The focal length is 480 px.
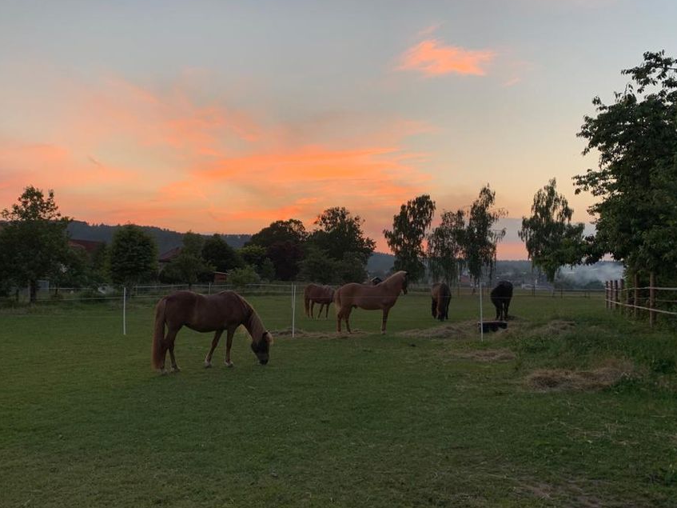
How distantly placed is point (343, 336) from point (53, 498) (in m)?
9.98

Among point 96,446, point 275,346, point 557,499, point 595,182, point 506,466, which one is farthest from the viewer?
point 595,182

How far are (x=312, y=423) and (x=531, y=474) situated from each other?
7.81ft

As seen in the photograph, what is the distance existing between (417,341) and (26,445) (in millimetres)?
9160

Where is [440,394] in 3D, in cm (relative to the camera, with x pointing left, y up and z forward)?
(-140, -193, 662)

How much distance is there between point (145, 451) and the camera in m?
4.59

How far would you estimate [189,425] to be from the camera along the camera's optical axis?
5398 millimetres

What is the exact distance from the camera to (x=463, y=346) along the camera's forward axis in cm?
1112

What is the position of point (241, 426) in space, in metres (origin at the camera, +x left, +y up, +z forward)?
(1.06, -1.90, 5.31)

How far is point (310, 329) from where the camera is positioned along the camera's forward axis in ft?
52.9

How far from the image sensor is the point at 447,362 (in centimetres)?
905

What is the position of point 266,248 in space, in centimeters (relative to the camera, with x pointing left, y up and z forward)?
(1092, 83, 7315)

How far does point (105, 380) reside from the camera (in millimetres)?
7846

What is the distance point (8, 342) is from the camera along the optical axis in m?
12.4

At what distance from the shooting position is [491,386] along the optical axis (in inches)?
274

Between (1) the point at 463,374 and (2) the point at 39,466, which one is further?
(1) the point at 463,374

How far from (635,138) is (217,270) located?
53.3 metres

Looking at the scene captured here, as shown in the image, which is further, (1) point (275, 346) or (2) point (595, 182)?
(2) point (595, 182)

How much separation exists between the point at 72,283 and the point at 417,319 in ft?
67.0

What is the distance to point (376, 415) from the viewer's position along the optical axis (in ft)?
18.4

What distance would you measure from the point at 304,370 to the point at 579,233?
37.4 feet

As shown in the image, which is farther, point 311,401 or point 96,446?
point 311,401

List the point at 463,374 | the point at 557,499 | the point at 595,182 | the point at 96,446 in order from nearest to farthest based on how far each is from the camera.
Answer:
1. the point at 557,499
2. the point at 96,446
3. the point at 463,374
4. the point at 595,182
